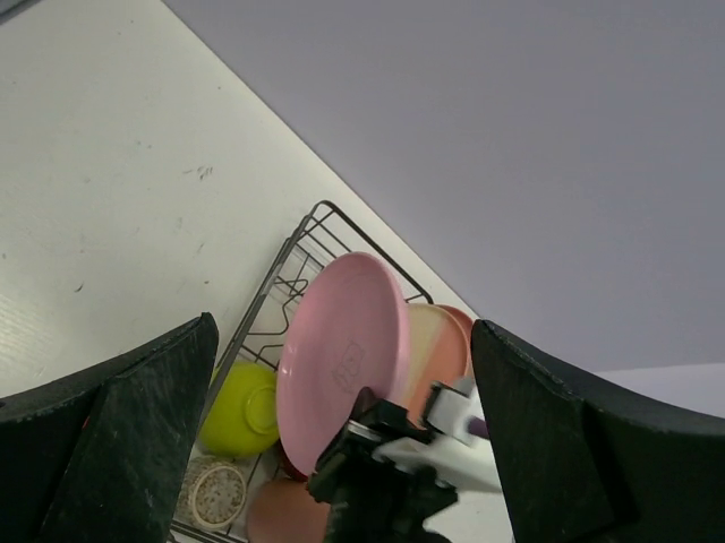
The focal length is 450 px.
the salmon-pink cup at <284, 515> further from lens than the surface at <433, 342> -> no
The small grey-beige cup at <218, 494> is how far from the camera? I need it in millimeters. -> 443
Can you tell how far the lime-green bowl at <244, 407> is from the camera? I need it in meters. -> 0.464
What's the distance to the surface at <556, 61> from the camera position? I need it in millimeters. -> 508
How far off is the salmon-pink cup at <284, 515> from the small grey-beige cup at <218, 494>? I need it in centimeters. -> 7.7
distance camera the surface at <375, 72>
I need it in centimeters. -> 59.1
